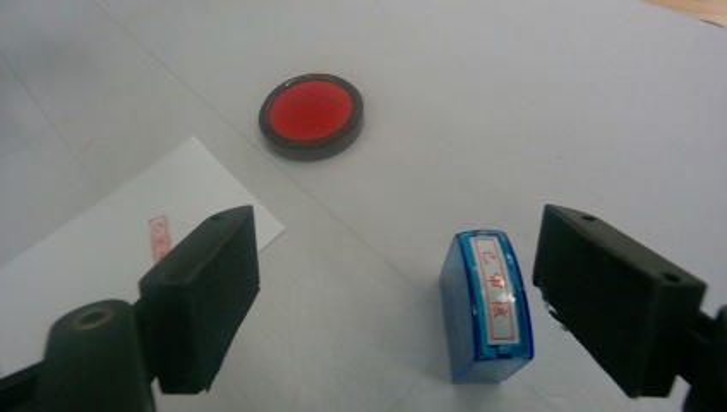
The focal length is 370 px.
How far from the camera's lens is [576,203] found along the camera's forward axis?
204 mm

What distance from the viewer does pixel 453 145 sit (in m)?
0.234

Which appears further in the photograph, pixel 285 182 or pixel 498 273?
pixel 285 182

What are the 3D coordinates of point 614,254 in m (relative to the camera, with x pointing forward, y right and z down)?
(0.072, 0.049, 0.010)

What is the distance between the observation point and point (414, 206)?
21.3cm

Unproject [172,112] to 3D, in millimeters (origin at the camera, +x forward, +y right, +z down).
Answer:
(273, -140, -68)

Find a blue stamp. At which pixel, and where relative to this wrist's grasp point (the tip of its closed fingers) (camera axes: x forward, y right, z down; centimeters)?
(487, 302), offset (1.2, 3.3, 2.6)

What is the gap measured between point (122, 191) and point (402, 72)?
20.6cm

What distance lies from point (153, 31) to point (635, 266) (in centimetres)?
39.1

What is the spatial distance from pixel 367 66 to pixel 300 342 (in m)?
0.201

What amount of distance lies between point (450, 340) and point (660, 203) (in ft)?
0.462

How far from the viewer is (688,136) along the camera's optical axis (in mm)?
221

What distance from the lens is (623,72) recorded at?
25.3cm

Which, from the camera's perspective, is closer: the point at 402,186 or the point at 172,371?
the point at 172,371

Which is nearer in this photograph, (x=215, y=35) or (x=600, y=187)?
(x=600, y=187)

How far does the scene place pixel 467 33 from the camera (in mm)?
291

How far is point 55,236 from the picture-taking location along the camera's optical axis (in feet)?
0.737

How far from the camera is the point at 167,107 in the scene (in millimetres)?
276
